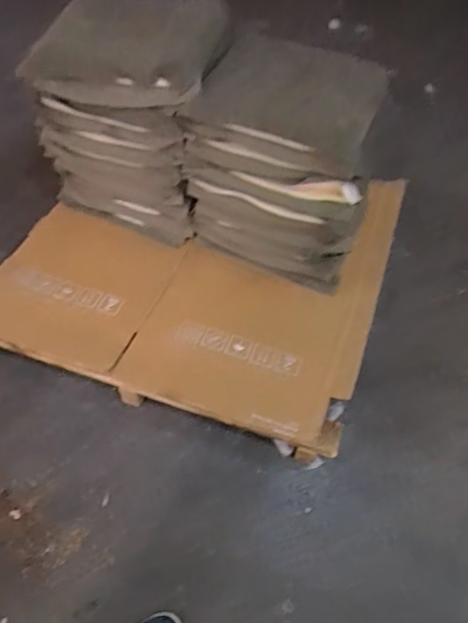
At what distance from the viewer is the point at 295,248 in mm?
1386

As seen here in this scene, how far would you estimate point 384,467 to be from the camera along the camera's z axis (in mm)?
1255

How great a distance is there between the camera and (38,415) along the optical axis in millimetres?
1333

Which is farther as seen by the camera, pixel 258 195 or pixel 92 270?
pixel 92 270

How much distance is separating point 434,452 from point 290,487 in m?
0.39

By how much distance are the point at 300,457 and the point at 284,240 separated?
588mm

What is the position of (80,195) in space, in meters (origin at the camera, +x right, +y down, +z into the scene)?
(-0.511, -0.387, 1.635)

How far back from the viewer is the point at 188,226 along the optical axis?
155.6cm

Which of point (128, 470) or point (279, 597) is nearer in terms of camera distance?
point (279, 597)

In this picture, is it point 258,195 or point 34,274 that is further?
point 34,274

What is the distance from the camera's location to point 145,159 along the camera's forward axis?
4.607 ft

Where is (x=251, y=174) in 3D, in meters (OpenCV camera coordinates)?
(0.044, -0.350, 1.257)

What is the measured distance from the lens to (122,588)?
1098mm

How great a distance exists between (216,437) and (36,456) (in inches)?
18.49

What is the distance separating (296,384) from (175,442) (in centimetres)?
35.2

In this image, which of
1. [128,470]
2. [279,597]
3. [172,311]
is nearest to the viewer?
[279,597]

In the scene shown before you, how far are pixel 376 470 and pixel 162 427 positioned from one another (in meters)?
0.56

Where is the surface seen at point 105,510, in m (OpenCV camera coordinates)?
(-0.313, 0.483, 1.196)

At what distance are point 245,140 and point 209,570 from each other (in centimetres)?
101.1

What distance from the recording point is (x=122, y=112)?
1.26 metres

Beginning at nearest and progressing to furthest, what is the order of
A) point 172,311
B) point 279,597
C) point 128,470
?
point 279,597, point 128,470, point 172,311

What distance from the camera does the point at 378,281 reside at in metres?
1.48

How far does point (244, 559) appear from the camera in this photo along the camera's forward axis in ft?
3.74
